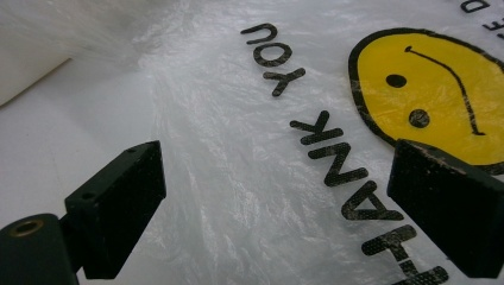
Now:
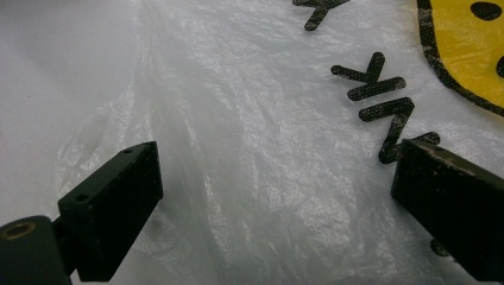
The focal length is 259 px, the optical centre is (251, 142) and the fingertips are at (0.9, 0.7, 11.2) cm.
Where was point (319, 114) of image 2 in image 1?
[279, 155]
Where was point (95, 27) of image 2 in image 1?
[123, 98]
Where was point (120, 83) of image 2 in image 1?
[141, 139]
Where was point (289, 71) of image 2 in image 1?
[259, 126]
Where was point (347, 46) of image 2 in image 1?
[302, 107]
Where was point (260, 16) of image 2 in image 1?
[240, 86]
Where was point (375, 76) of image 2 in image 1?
[321, 128]
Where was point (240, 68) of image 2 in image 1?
[225, 125]
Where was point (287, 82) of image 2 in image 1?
[257, 134]
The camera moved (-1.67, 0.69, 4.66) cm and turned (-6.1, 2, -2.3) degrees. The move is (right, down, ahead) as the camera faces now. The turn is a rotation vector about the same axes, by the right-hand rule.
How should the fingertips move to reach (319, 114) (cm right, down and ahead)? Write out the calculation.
Match in image 1: (279, 155)
Lens distortion: small
Without the rotation = (279, 155) rotated by (6.1, -2, 2.3) degrees = (270, 128)
Parallax in x = 270 - 319 = -49 px
Pixels from centre = 270 - 251 = 19 px
Depth = (focal length * move right - pixels from centre * move ahead) / parallax = (259 * (-1.67) - 19 * 4.66) / (-49) = (-432.53 - 88.54) / (-49) = -521.07 / (-49) = 10.6 cm
Right of the camera = (x - centre x) * depth / focal length = (319 - 251) * 10.6 / 259 = 2.8 cm
Down from the camera = (y - centre y) * depth / focal length = (114 - 142) * 10.6 / 259 = -1.1 cm
Offset = (right, down, depth) - fingertips = (2.8, -1.1, 10.6) - (0.9, 0.7, 11.2) = (1.9, -1.8, -0.6) cm
Between the fingers? no
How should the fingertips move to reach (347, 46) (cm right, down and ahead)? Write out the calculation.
Match in image 1: (302, 107)
Lens distortion: small
Without the rotation = (302, 107) rotated by (6.1, -2, 2.3) degrees = (296, 81)
Parallax in x = 296 - 347 = -51 px
Pixels from centre = 296 - 251 = 45 px
Depth = (focal length * move right - pixels from centre * move ahead) / parallax = (259 * (-1.67) - 45 * 4.66) / (-51) = (-432.53 - 209.7) / (-51) = -642.23 / (-51) = 12.6 cm
Right of the camera = (x - centre x) * depth / focal length = (347 - 251) * 12.6 / 259 = 4.7 cm
Down from the camera = (y - centre y) * depth / focal length = (46 - 142) * 12.6 / 259 = -4.7 cm
Offset = (right, down, depth) - fingertips = (4.7, -4.7, 12.6) - (0.9, 0.7, 11.2) = (3.8, -5.4, 1.4) cm
Between the fingers? no
